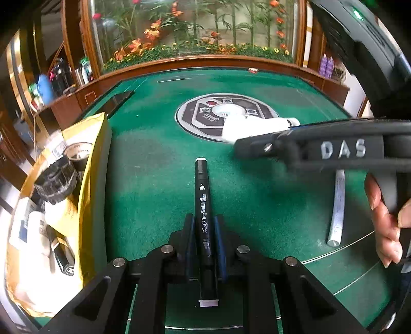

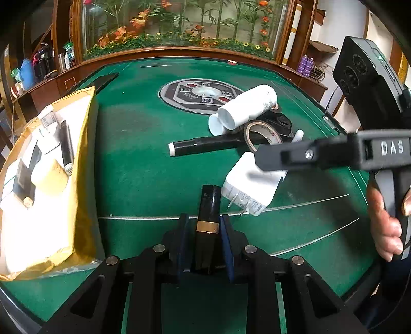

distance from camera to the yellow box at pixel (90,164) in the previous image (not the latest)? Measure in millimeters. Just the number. 129
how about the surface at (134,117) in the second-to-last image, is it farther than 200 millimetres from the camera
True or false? true
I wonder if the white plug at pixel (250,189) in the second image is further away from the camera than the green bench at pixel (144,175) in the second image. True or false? false
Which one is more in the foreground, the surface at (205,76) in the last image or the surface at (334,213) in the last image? surface at (334,213) in the last image
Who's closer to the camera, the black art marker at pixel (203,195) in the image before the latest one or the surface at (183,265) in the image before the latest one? surface at (183,265) in the image before the latest one
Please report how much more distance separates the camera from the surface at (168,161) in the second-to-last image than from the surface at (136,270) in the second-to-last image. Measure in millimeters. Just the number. 126
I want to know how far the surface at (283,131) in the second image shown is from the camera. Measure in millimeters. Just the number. 208
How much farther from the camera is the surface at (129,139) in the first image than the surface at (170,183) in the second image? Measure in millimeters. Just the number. 78
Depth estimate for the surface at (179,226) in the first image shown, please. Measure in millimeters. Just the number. 139
